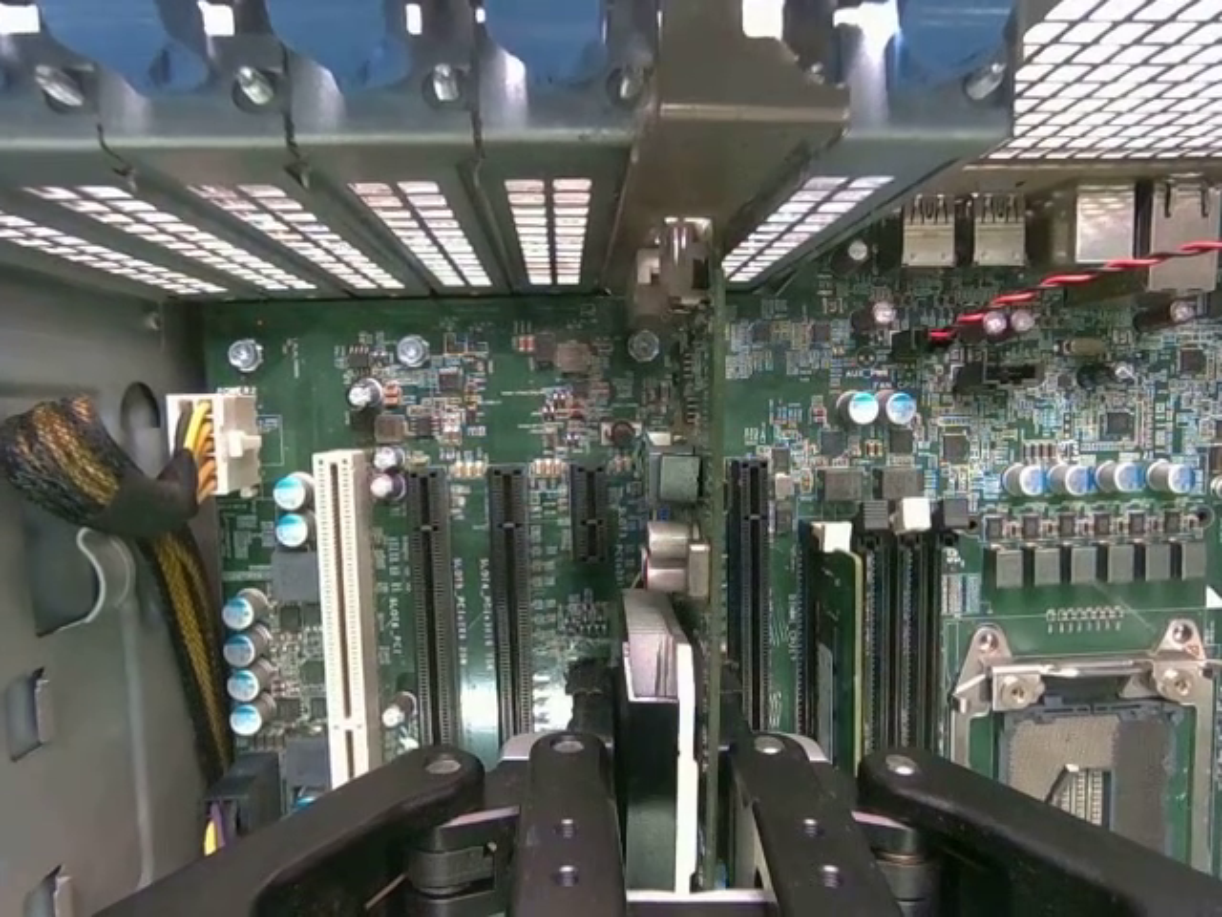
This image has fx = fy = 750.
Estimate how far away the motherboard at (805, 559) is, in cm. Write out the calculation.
Real span ~ 25.9 cm
Edges: (222, 541), (1205, 573)
Span in pixels = sqrt((1205 - 222)**2 + (573 - 541)**2) = 984 px
Depth = focal length * real span / span in pixels = 750 * 25.9 / 984 = 19.7 cm
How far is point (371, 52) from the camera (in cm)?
7.5
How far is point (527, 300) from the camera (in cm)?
19.2
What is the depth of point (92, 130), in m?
0.081
